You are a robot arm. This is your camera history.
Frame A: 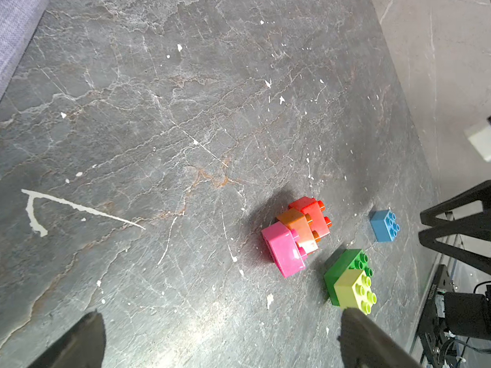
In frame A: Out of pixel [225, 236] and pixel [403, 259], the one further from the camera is pixel [403, 259].
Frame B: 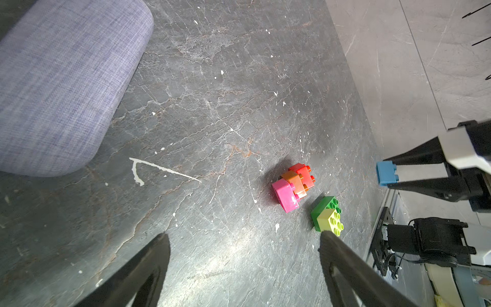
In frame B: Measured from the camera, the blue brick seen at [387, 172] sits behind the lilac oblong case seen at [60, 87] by 16.2 centimeters.
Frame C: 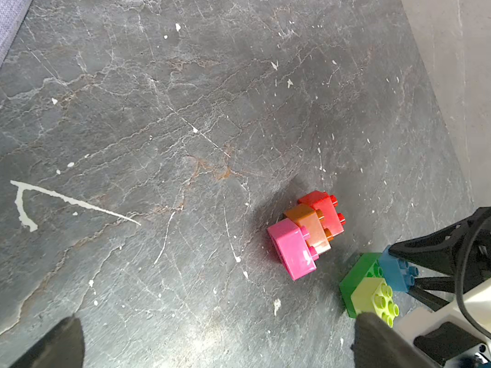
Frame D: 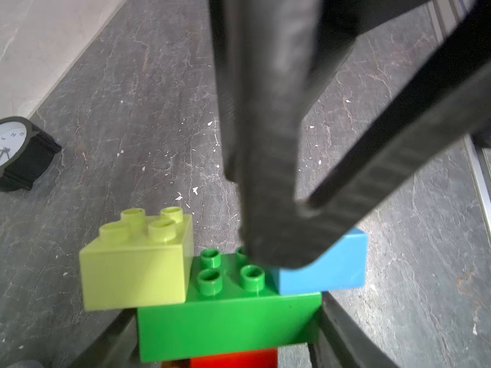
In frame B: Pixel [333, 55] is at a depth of 56.0 centimeters.
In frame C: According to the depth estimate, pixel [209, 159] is 22.8 centimeters from the camera.
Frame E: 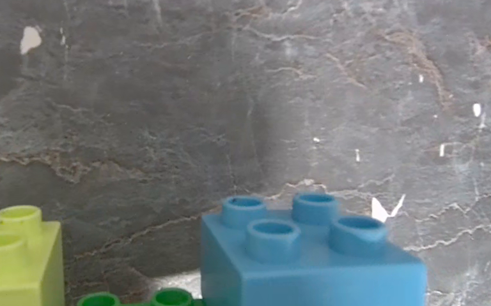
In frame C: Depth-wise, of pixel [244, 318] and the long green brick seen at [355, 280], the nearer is pixel [244, 318].
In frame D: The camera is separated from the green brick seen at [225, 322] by 7.2 centimeters.
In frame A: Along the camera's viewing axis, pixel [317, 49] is 39.9 centimeters out.
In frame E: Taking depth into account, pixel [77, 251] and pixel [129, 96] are 4.0 centimeters apart.
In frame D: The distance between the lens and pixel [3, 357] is 20.9 centimeters.
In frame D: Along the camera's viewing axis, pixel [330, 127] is 32.3 centimeters out.
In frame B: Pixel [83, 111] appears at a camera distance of 10.9 centimeters.
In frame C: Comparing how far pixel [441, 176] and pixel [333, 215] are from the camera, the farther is pixel [441, 176].
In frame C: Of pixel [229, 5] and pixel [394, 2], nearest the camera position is pixel [229, 5].
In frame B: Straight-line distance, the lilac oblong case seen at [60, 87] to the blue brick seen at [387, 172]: 37.6 centimeters.
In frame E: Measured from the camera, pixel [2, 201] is 9.4 centimeters away.
